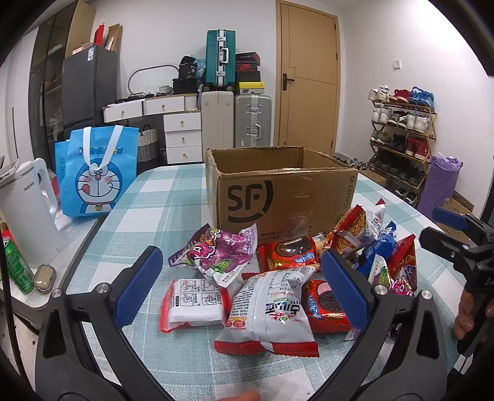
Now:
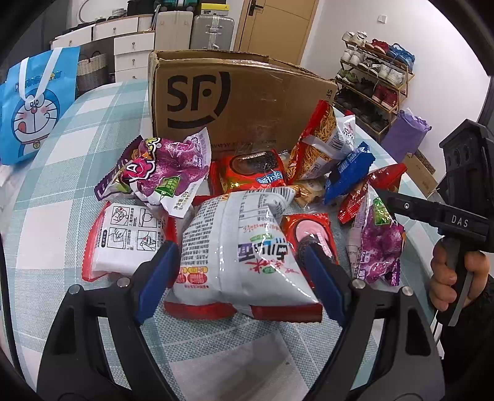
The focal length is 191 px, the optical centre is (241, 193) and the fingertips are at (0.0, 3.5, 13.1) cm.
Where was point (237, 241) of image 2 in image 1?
[266, 302]
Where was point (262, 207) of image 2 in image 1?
[283, 281]
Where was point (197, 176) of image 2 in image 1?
[244, 260]
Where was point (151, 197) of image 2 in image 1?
[208, 271]
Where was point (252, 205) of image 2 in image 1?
[278, 280]
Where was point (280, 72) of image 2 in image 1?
[309, 173]
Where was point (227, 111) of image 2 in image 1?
[272, 208]
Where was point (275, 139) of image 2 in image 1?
[310, 225]
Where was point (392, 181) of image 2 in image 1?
[405, 252]
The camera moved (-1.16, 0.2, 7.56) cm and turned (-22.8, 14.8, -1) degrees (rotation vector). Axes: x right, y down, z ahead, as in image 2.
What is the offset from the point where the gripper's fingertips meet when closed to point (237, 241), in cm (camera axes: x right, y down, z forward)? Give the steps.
In image 1: (266, 302)
Lens distortion: too large to triangulate
Estimated depth ≈ 10.5 cm
Right of the camera = (x - centre x) * depth / focal length = (237 - 241) * 10.5 / 191 = -0.2 cm
Down from the camera = (y - centre y) * depth / focal length = (241 - 193) * 10.5 / 191 = 2.6 cm
From the fingertips = (right, down, depth) - fingertips = (-0.2, 2.6, 10.5) - (0.0, 3.5, 13.1) = (-0.2, -0.9, -2.6) cm
Between the fingers? maybe
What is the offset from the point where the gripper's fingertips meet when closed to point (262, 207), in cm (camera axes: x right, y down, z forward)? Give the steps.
In image 1: (283, 281)
Lens distortion: too large to triangulate
Estimated depth ≈ 11.9 cm
Right of the camera = (x - centre x) * depth / focal length = (262 - 241) * 11.9 / 191 = 1.3 cm
Down from the camera = (y - centre y) * depth / focal length = (207 - 193) * 11.9 / 191 = 0.9 cm
From the fingertips = (right, down, depth) - fingertips = (1.3, 0.9, 11.9) - (0.0, 3.5, 13.1) = (1.3, -2.6, -1.2) cm
Between the fingers? no
